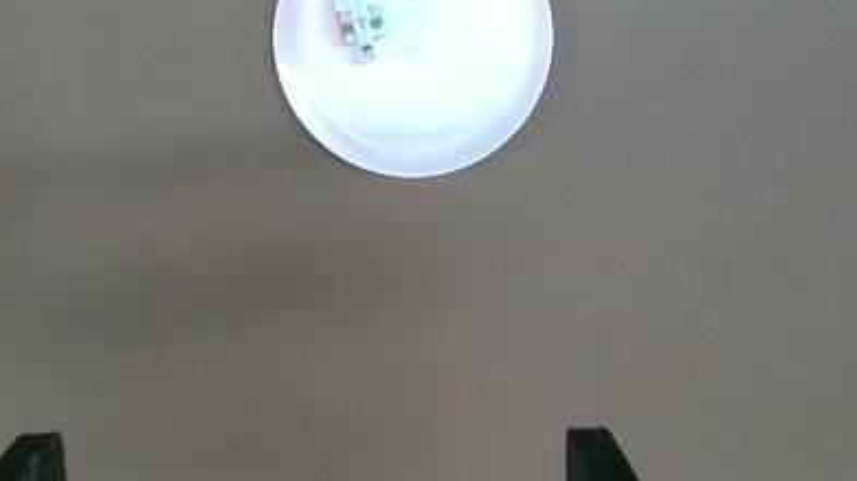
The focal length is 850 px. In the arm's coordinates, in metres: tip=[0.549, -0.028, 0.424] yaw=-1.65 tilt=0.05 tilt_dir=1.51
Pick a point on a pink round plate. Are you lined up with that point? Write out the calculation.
Pink round plate: pixel (414, 36)
Spot straight below the gripper: (383, 152)
Offset right in the image ≈ 0.022 m
Offset up in the image ≈ 0.079 m
Image right, in the arm's axes = (cos(yaw), sin(yaw)) = (cos(-1.65), sin(-1.65)) = (-0.079, -0.997)
Image up, in the arm's axes = (-sin(yaw), cos(yaw)) = (0.997, -0.079)
Move = offset right × image right + offset up × image up = 0.022 × (-0.079, -0.997) + 0.079 × (0.997, -0.079) = (0.077, -0.028) m
New position = tip + move = (0.549, -0.028) + (0.077, -0.028) = (0.626, -0.056) m
Distance to move = √(0.077² + (-0.028)²) = 0.082 m
Lined up (within 0.02 m)? 0.082 ≥ 0.02, so no
